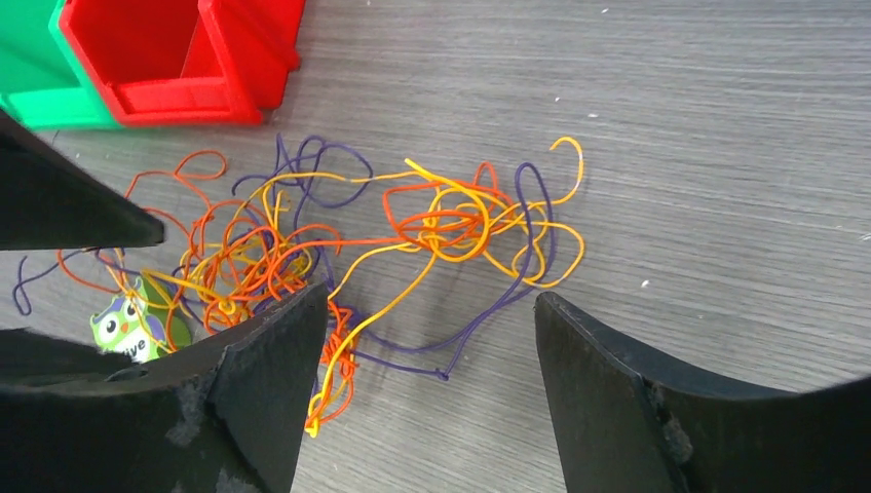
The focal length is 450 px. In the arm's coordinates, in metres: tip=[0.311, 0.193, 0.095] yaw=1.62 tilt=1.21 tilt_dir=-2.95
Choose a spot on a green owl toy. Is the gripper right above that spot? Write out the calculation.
Green owl toy: pixel (116, 326)
Going straight down, the gripper lands at: (485, 327)
Offset right in the picture: about -0.233 m
Offset up in the picture: about 0.005 m
Picture right, in the arm's axes = (cos(yaw), sin(yaw)) = (cos(1.62), sin(1.62)) = (-0.049, 0.999)
Picture up, in the arm's axes = (-sin(yaw), cos(yaw)) = (-0.999, -0.049)
Move = offset right * picture right + offset up * picture up = -0.233 * (-0.049, 0.999) + 0.005 * (-0.999, -0.049) = (0.006, -0.233) m
Target = tip + move = (0.311, 0.193) + (0.006, -0.233) = (0.317, -0.040) m
Distance to move = sqrt(0.006^2 + (-0.233)^2) = 0.233 m
Lined up (within 0.02 m)? 0.233 >= 0.02, so no
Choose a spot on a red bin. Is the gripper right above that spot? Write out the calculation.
Red bin: pixel (189, 61)
Going straight down, the gripper lands at: (485, 327)
Offset right in the picture: about -0.224 m
Offset up in the picture: about 0.208 m
Picture right, in the arm's axes = (cos(yaw), sin(yaw)) = (cos(1.62), sin(1.62)) = (-0.049, 0.999)
Picture up, in the arm's axes = (-sin(yaw), cos(yaw)) = (-0.999, -0.049)
Move = offset right * picture right + offset up * picture up = -0.224 * (-0.049, 0.999) + 0.208 * (-0.999, -0.049) = (-0.197, -0.234) m
Target = tip + move = (0.311, 0.193) + (-0.197, -0.234) = (0.114, -0.041) m
Distance to move = sqrt((-0.197)^2 + (-0.234)^2) = 0.306 m
Lined up (within 0.02 m)? 0.306 >= 0.02, so no
